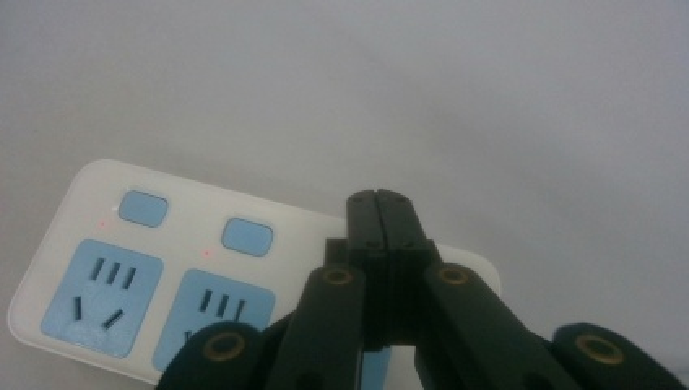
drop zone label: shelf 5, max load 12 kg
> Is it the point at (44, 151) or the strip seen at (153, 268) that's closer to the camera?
The strip seen at (153, 268)
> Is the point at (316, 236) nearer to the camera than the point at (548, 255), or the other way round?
The point at (316, 236)
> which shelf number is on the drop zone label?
the label says shelf 5.
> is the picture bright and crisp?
no, it's dim and a bit soft
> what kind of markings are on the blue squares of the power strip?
dark slots for plugs
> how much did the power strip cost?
can't tell from the photo
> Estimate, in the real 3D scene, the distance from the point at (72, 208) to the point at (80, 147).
Around 5.6 cm
